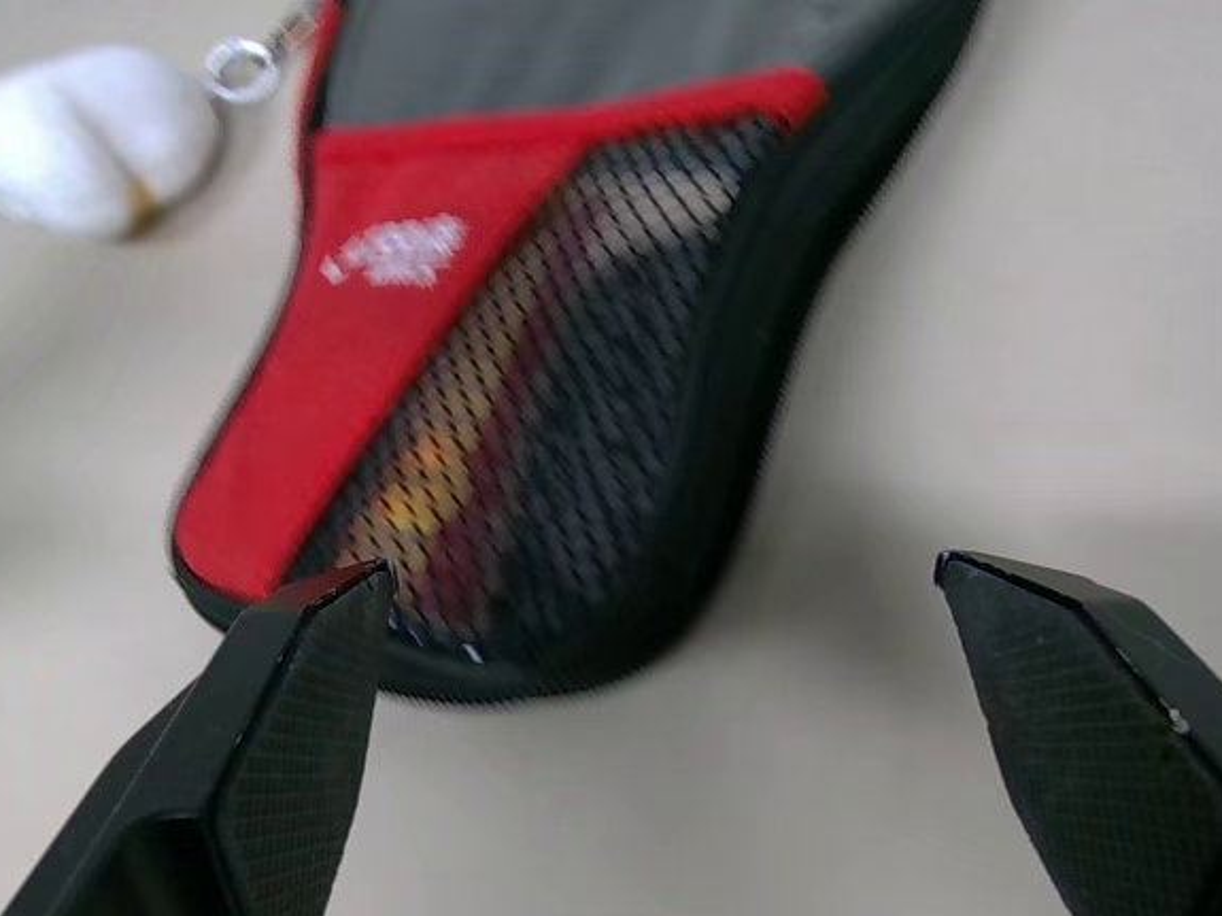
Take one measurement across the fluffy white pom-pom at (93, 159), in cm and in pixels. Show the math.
Real size ≈ 4.9 cm
Endpoints: (60, 57), (119, 235)
Size in the image = sqrt((119 - 60)^2 + (235 - 57)^2) = 188 px
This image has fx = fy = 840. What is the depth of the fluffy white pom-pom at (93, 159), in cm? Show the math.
Depth = focal length * real size / size in the image = 840 * 4.9 / 188 = 21.9 cm
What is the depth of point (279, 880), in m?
0.07
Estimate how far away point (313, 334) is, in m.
0.18
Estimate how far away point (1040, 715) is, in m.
0.08
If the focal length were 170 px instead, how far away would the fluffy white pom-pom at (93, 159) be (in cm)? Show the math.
Depth = focal length * real size / size in the image = 170 * 4.9 / 188 = 4.4 cm
